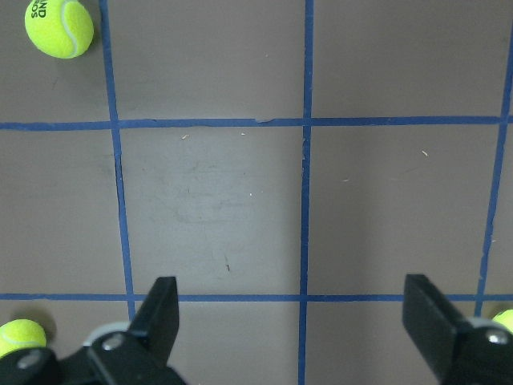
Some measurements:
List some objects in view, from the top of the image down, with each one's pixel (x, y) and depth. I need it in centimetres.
1. yellow tennis ball: [60, 29], 38.4 cm
2. yellow tennis ball: [16, 334], 47.9 cm

